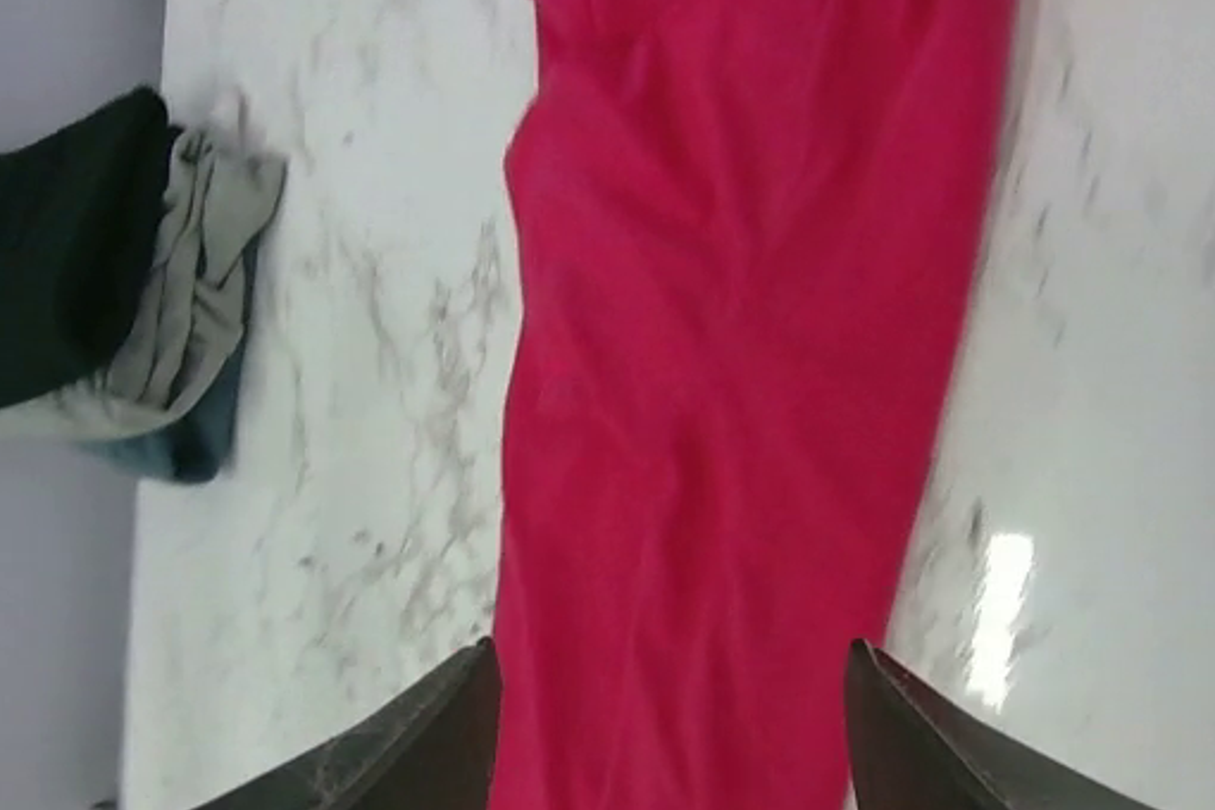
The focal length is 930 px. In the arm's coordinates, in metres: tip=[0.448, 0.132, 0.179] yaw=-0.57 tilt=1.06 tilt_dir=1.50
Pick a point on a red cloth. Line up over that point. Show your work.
Red cloth: at (751, 163)
Where the gripper would land: (1048, 605)
Gap right in the picture ≈ -0.097 m
Gap up in the picture ≈ 0.155 m
Picture right, in the arm's axes = (cos(yaw), sin(yaw)) = (cos(-0.57), sin(-0.57)) = (0.842, -0.540)
Picture up, in the arm's axes = (-sin(yaw), cos(yaw)) = (0.540, 0.842)
Move = gap right × picture right + gap up × picture up = -0.097 × (0.842, -0.540) + 0.155 × (0.540, 0.842) = (0.002, 0.183) m
Target = tip + move = (0.448, 0.132) + (0.002, 0.183) = (0.450, 0.315) m
Length of the move = √(0.002² + 0.183²) = 0.183 m
Already lined up (within 0.02 m)? 0.183 ≥ 0.02, so no
